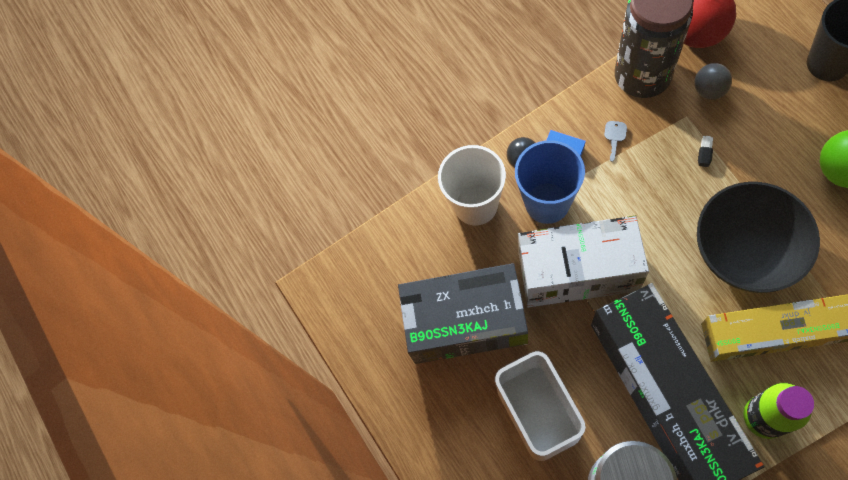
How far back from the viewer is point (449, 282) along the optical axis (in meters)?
0.873

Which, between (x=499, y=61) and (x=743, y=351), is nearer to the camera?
(x=743, y=351)

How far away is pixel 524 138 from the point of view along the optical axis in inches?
37.40

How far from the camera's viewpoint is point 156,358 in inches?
23.18

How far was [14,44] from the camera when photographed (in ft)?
6.214

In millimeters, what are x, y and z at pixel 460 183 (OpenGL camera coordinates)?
(43, 67, -953)

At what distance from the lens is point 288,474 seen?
74.9 cm

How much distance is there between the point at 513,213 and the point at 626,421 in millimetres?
269

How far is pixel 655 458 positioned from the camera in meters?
0.742

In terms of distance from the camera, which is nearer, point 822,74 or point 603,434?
point 603,434

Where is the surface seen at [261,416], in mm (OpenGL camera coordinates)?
(-161, -175, -798)

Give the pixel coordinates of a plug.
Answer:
(705,151)

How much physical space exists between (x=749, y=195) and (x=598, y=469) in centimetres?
36.5

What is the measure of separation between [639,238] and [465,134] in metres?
0.867

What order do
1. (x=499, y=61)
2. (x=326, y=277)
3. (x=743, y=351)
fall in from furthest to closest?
(x=499, y=61)
(x=326, y=277)
(x=743, y=351)

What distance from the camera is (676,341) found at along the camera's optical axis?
81.5 centimetres

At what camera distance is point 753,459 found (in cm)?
76.9

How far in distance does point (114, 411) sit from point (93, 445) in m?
0.047
